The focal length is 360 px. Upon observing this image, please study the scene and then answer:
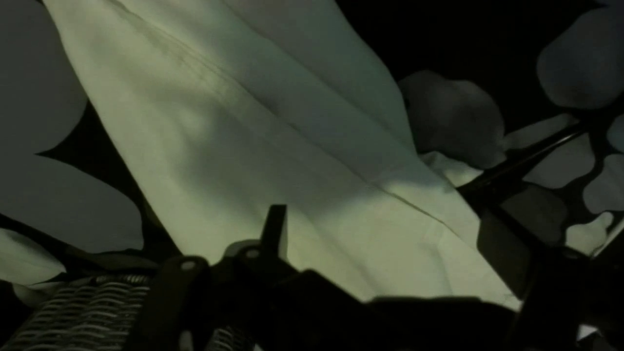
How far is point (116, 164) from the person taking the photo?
0.195 metres

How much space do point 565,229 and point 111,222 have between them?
299 millimetres

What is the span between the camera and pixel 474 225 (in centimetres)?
20.6

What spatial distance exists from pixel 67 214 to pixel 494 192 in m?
0.266

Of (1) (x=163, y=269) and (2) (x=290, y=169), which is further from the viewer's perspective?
(2) (x=290, y=169)

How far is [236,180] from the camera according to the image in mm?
195

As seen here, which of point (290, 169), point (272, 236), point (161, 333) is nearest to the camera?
point (161, 333)

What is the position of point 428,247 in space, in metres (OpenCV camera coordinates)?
(0.068, 0.042, 0.212)

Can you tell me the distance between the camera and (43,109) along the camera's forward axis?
0.573 ft

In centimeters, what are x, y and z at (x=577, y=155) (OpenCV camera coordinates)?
(15.4, -1.3, 20.9)

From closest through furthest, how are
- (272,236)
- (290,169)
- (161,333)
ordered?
1. (161,333)
2. (272,236)
3. (290,169)

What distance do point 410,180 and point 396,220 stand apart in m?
0.026

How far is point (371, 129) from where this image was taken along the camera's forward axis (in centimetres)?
18.0

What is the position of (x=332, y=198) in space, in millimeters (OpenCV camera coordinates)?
(10, 12, 197)

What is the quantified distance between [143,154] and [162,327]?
12.6cm

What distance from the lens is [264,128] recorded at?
0.181 meters

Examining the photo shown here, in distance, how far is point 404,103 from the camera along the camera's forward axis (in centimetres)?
19.5

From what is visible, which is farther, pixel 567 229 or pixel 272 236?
pixel 567 229

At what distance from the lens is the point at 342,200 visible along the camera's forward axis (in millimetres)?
197

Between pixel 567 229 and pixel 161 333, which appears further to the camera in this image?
pixel 567 229

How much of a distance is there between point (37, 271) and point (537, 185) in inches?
13.85

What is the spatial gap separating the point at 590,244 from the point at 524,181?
86mm

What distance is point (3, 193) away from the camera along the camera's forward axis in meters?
0.204
